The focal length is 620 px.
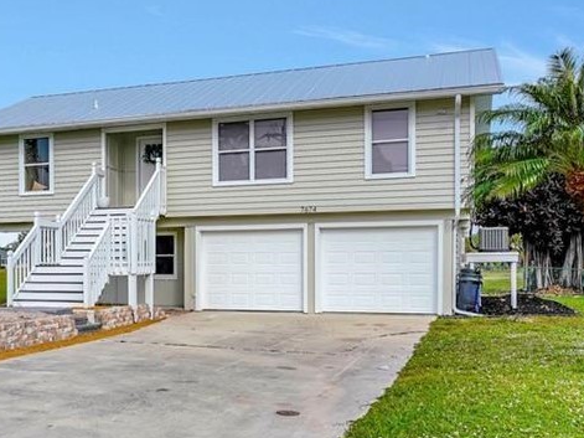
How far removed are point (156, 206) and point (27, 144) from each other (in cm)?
420

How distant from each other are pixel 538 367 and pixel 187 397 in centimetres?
395

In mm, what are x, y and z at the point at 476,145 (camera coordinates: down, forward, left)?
(-994, 8443, -2506)

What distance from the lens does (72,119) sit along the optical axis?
15065mm

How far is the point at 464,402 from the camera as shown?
5.43 m

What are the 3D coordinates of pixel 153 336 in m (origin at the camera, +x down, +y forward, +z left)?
(1.97, 10.39, 2.33)

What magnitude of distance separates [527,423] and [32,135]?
14.1 metres

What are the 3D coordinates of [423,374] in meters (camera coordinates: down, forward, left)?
(1.73, 6.98, -1.47)

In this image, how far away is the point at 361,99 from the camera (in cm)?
1281

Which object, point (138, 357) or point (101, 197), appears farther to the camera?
point (101, 197)

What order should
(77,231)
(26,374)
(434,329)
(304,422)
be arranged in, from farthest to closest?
(77,231) > (434,329) > (26,374) > (304,422)

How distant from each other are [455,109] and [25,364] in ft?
30.0

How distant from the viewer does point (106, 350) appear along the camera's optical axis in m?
8.97

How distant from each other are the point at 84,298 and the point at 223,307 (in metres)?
3.76

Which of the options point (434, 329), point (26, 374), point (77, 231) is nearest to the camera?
point (26, 374)

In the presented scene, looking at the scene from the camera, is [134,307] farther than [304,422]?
Yes

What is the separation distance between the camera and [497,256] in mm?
13848

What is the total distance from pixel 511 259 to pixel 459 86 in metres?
4.04

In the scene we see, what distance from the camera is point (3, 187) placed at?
15779 millimetres

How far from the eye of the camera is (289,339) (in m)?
10.1

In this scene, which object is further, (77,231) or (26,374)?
(77,231)

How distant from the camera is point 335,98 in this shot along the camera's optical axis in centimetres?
1304

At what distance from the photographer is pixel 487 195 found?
8.25 metres
